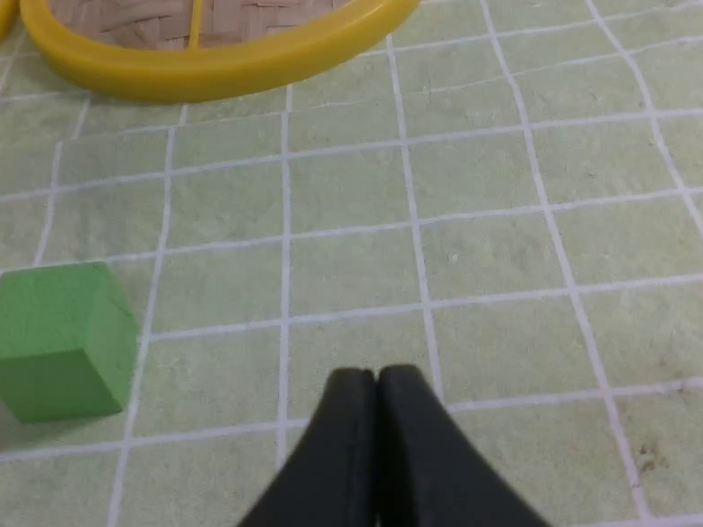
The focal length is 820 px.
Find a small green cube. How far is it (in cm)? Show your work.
Pixel: (58, 340)
Opposite edges: (47, 266), (64, 419)
Size in pixels = √((64 - 47)² + (419 - 266)²) = 154 px
Actual size ≈ 4.8 cm
Distance = focal length × actual size / size in pixels = 820 × 4.8 / 154 = 25.6 cm
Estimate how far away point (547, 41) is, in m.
0.376
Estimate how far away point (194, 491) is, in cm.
23.7
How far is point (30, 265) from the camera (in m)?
0.314
